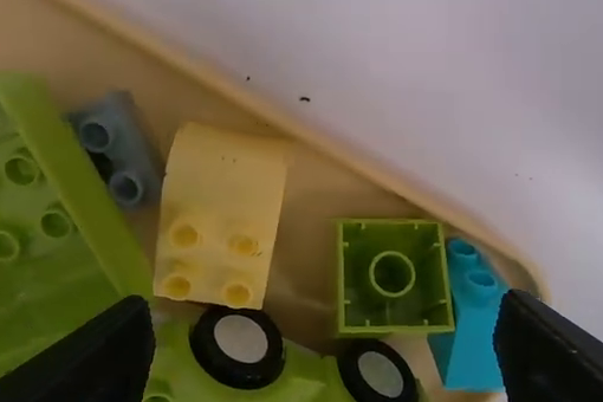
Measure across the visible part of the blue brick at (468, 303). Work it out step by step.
Physical span ≈ 4.2 cm
Edges: (464, 390), (472, 246)
Apparent span = √((472 − 464)² + (390 − 246)²) = 144 px
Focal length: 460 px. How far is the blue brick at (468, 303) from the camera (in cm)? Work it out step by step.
Depth = focal length × physical span ÷ apparent span = 460 × 4.2 ÷ 144 = 13.4 cm
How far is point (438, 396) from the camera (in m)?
0.172
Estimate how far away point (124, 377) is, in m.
0.082
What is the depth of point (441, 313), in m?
0.129
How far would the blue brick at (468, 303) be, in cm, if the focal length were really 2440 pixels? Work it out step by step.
Depth = focal length × physical span ÷ apparent span = 2440 × 4.2 ÷ 144 = 71.2 cm
